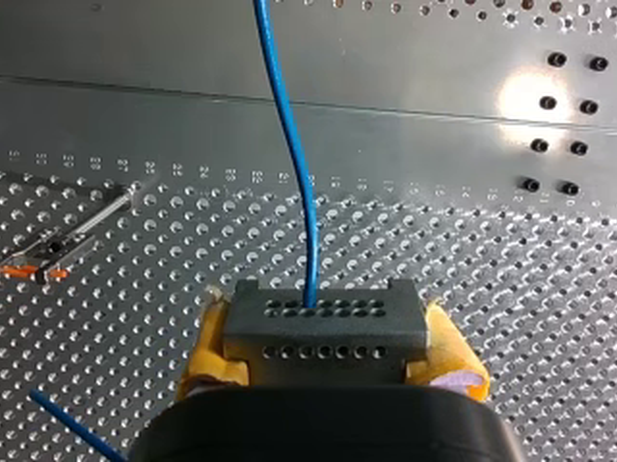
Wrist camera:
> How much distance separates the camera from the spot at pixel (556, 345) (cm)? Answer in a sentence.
Seen from the camera, the spot at pixel (556, 345) lies at a depth of 48.0 cm.
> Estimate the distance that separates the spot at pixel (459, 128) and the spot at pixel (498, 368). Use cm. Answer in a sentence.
Taking depth into account, the spot at pixel (459, 128) and the spot at pixel (498, 368) are 20.7 cm apart.
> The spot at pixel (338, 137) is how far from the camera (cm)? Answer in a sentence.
The spot at pixel (338, 137) is at a depth of 43.1 cm.
